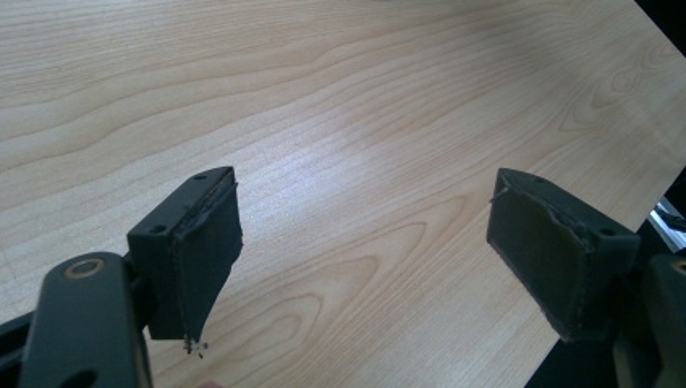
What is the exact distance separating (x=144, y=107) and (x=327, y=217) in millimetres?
104

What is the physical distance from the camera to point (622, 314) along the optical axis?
0.226 feet

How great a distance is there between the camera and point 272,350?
14.8 centimetres

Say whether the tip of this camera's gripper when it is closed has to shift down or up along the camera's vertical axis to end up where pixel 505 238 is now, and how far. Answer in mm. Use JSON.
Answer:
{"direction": "down", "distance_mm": 17}

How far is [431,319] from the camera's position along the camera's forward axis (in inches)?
7.17

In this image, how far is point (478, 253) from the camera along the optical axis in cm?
21.1

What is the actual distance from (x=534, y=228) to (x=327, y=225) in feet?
0.361

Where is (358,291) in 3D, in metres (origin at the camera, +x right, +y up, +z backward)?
(0.007, -0.048, -0.173)

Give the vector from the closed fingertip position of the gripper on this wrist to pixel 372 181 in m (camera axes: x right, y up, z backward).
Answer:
(0.012, 0.003, -0.095)

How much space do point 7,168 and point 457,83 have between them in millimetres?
266

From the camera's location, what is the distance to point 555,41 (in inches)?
14.18

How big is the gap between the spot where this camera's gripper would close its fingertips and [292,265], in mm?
75

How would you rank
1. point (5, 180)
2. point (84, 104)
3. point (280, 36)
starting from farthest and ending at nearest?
point (280, 36) → point (84, 104) → point (5, 180)

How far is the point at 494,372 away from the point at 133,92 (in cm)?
23.1

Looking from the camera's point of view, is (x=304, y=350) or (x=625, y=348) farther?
(x=304, y=350)

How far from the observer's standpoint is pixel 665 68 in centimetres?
44.8

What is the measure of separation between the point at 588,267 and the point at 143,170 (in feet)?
0.544

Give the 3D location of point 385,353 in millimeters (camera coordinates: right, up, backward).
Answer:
(20, -75, -166)

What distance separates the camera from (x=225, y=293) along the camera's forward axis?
15.0 cm

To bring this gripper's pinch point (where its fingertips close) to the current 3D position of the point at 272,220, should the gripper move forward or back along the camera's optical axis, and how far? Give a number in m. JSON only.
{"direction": "forward", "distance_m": 0.063}

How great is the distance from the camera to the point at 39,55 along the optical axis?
159 millimetres

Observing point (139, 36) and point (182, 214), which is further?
point (139, 36)

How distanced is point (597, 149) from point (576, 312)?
30.1cm

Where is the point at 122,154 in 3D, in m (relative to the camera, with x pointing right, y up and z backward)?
(-0.099, 0.018, -0.156)

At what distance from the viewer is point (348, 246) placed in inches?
7.10

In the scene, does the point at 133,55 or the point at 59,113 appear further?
the point at 133,55

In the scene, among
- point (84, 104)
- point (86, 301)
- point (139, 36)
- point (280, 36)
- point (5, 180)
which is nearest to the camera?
point (86, 301)
